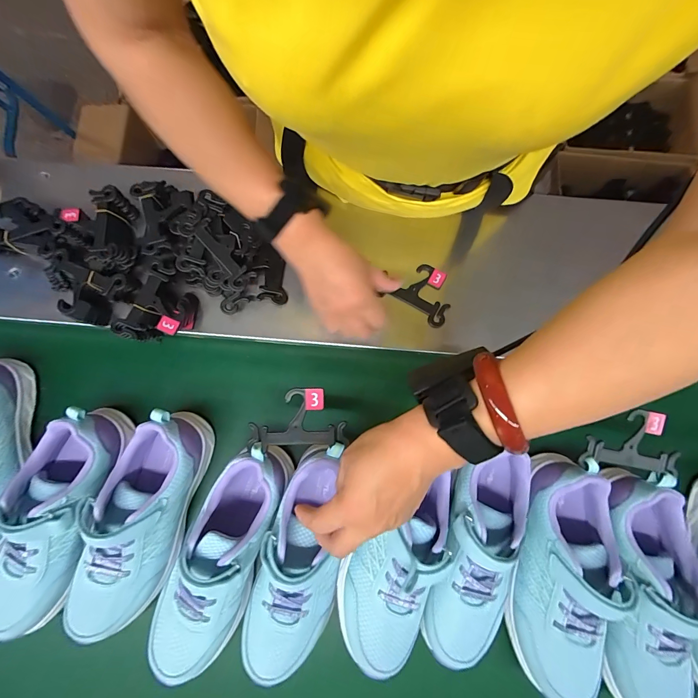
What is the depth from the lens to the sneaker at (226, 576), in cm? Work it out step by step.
Opposite edges: (270, 447), (166, 686)
Physical span across the view ≈ 27.8 cm
Apparent span = sqrt((270 - 166)^2 + (686 - 447)^2) = 261 px
Focal length ≈ 340 px
Depth = focal length * physical span / apparent span = 340 * 27.8 / 261 = 36.2 cm
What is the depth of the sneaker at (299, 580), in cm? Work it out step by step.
Opposite edges: (329, 445), (270, 687)
Physical span across the view ≈ 26.0 cm
Apparent span = sqrt((329 - 270)^2 + (687 - 445)^2) = 249 px
Depth = focal length * physical span / apparent span = 340 * 26.0 / 249 = 35.5 cm
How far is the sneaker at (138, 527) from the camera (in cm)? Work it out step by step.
Opposite edges: (172, 413), (92, 644)
Physical span across the view ≈ 26.7 cm
Apparent span = sqrt((172 - 92)^2 + (644 - 413)^2) = 244 px
Depth = focal length * physical span / apparent span = 340 * 26.7 / 244 = 37.2 cm
